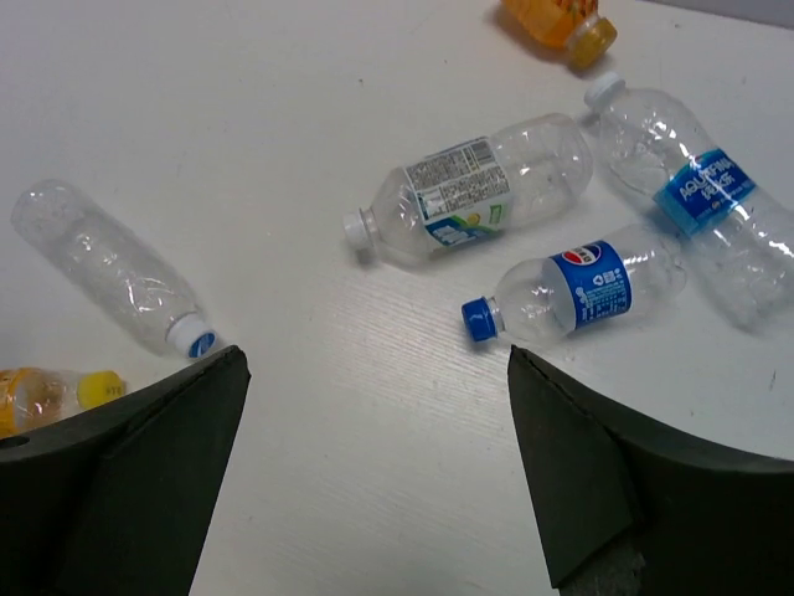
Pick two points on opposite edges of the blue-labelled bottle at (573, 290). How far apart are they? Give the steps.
Real size ≈ 5.3 cm
Opposite edges: (562, 253), (585, 325)
Apparent size = √((585 − 562)² + (325 − 253)²) = 76 px
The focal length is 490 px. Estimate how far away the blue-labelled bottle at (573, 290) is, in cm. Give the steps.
Depth = focal length × real size ÷ apparent size = 490 × 5.3 ÷ 76 = 34.2 cm
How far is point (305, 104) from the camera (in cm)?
47.2
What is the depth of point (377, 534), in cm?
35.2
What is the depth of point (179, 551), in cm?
10.6
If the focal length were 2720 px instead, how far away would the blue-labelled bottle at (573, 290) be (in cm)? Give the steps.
Depth = focal length × real size ÷ apparent size = 2720 × 5.3 ÷ 76 = 189.7 cm
